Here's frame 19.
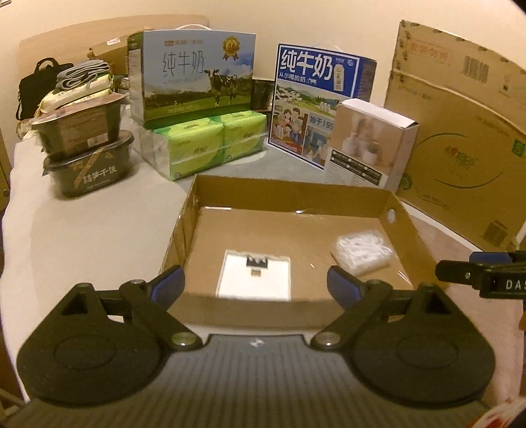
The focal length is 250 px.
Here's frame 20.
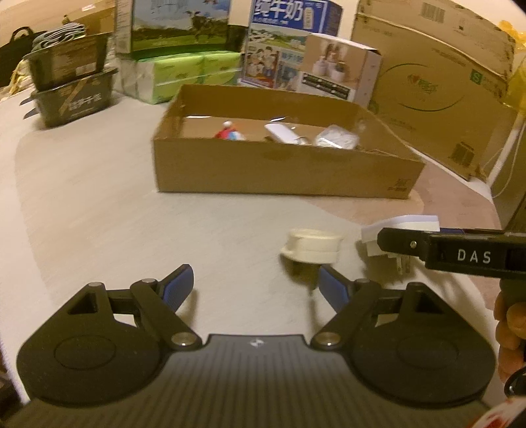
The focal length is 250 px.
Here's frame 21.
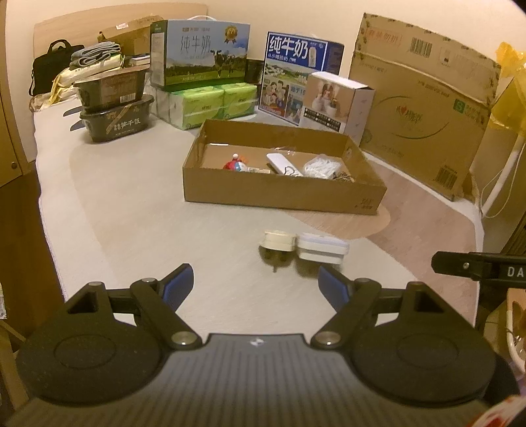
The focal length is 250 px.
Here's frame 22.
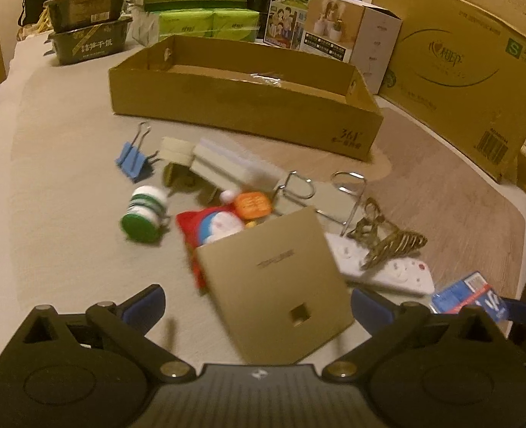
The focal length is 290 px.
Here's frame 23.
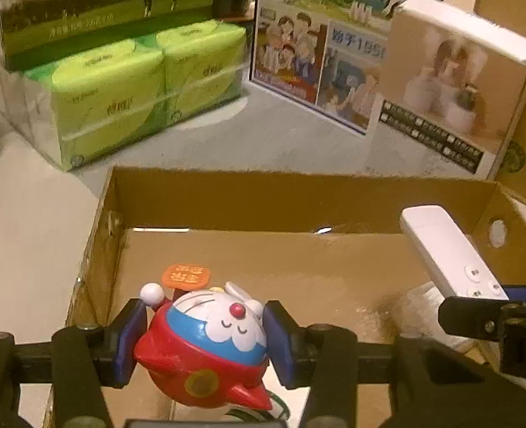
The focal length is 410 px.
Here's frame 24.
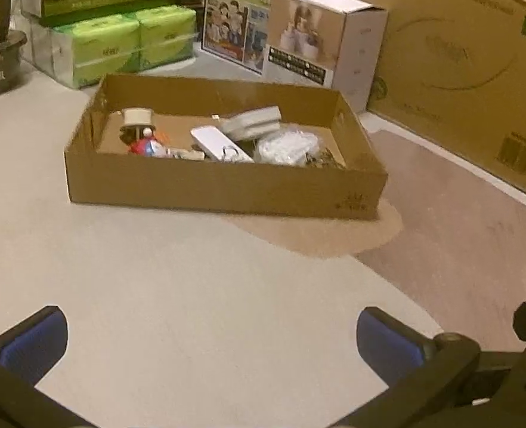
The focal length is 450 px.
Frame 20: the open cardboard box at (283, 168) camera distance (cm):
24.4
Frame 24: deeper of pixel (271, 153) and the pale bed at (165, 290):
pixel (271, 153)
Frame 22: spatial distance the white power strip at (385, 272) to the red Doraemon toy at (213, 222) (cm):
13.7
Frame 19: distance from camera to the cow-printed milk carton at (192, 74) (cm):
42.5
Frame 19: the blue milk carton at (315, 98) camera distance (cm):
49.2
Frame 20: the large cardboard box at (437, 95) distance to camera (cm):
38.4
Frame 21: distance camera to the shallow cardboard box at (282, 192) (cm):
36.9
